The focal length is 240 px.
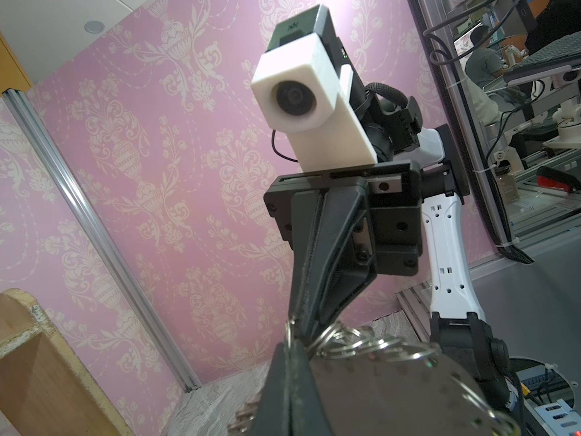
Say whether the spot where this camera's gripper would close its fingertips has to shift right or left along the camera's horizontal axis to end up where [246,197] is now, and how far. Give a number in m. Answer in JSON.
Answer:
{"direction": "left", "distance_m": 0.122}

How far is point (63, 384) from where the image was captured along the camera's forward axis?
0.35 metres

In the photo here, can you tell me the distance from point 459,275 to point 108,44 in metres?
0.91

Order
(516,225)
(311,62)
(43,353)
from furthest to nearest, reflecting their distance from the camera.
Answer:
(516,225) → (43,353) → (311,62)

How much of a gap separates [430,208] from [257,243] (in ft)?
1.48

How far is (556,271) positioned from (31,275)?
1.16 meters

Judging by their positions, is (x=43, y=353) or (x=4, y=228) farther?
(x=4, y=228)

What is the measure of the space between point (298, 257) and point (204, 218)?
2.065 ft

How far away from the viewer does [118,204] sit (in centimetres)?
71.9

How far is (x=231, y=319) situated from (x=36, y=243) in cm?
52.6

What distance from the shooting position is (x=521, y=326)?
0.46m

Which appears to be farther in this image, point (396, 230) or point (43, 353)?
point (43, 353)

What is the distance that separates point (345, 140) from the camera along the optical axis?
0.488ft

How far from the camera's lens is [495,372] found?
0.33 metres

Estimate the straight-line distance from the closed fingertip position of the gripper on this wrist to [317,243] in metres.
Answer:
0.06

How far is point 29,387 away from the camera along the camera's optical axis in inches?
14.23

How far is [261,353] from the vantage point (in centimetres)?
79.5

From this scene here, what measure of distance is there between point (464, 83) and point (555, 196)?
19.70 inches

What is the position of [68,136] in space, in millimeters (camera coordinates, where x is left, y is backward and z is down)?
(626, -683, -214)

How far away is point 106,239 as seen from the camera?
2.403 ft

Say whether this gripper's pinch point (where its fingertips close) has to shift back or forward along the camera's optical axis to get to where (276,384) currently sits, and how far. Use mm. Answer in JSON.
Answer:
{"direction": "back", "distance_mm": 23}

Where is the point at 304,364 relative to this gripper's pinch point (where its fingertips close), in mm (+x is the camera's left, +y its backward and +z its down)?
(-5, 15, -5)

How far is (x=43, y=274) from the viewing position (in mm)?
584

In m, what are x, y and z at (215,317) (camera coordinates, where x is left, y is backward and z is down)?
(0.238, -0.781, 0.294)

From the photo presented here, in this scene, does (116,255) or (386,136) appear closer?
(386,136)

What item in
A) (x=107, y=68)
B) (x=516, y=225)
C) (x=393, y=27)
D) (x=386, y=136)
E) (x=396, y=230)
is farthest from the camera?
(x=516, y=225)

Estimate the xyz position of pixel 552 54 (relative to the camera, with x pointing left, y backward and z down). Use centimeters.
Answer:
(-47.0, -43.4, -27.4)
